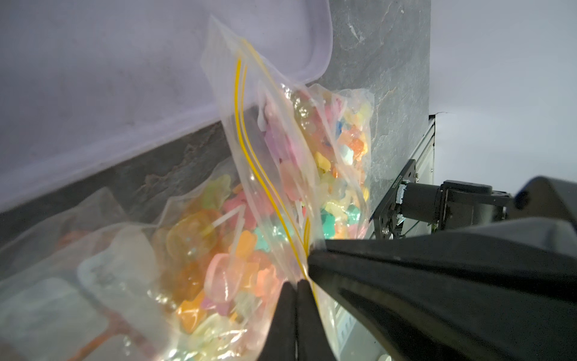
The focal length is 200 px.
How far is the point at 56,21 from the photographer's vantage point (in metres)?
0.070

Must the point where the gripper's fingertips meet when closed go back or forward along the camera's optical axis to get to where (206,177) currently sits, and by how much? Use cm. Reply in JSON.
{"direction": "forward", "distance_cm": 2.1}

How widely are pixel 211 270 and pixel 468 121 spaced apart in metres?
0.640

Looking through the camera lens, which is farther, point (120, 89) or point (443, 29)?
point (443, 29)

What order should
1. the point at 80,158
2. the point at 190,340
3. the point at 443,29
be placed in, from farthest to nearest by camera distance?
the point at 443,29 → the point at 190,340 → the point at 80,158

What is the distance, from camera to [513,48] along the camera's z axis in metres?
0.393

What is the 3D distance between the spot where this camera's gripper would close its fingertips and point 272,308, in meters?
0.054

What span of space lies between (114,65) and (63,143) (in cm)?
3.4

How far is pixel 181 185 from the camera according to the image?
10.7 centimetres

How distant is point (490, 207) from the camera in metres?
0.262

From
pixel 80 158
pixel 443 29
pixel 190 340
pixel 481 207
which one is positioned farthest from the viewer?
pixel 443 29

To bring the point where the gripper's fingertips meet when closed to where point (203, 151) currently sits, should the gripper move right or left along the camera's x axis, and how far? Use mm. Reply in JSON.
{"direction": "left", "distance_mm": 48}

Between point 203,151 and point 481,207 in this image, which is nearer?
point 203,151

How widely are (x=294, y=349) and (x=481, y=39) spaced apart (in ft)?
1.982

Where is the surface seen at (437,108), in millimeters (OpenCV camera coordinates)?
(371, -164, 512)

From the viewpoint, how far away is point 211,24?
0.107 metres

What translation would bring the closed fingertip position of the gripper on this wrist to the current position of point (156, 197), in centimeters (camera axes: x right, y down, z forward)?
(-6.6, -4.2, 0.4)

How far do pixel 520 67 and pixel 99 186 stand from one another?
2.159 ft

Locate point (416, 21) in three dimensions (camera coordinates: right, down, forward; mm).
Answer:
(215, -251, 347)

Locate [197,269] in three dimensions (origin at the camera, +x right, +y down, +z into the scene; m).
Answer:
(-0.046, 0.042, 0.101)

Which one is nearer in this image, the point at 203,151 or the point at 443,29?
the point at 203,151

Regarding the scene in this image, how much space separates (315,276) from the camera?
0.076m

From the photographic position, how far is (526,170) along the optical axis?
476 millimetres

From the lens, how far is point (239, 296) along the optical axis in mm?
121

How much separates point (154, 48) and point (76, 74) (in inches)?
1.20

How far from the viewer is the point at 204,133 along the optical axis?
112 mm

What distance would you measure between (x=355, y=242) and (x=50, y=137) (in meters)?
0.113
